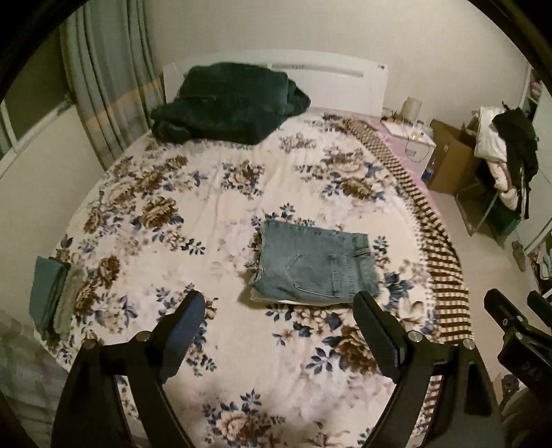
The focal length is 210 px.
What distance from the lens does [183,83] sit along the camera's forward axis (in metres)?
1.02

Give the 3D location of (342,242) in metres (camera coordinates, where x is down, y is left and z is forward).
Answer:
(0.027, -0.183, 0.561)

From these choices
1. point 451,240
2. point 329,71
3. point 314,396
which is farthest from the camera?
point 329,71

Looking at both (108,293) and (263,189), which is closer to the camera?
(108,293)

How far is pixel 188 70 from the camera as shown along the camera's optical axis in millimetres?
1234

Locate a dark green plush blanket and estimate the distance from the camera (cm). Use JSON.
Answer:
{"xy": [224, 106], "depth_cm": 97.3}

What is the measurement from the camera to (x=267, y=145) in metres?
0.99

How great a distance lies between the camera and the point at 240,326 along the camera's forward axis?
484 millimetres

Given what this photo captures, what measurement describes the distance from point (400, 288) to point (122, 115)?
1855 millimetres

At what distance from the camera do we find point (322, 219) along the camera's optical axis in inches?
27.17

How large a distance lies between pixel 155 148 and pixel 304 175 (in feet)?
2.84

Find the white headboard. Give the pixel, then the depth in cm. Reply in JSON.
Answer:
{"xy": [331, 79], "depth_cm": 122.4}

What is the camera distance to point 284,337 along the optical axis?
0.47 metres

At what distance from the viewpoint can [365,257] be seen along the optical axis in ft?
1.71

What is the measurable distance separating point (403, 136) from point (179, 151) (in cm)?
151.9

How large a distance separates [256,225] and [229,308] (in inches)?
11.02

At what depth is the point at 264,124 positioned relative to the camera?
102.1 centimetres

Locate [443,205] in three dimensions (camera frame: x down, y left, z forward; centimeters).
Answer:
(-24.7, -151.7, 145.2)

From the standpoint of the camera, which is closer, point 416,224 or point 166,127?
point 416,224
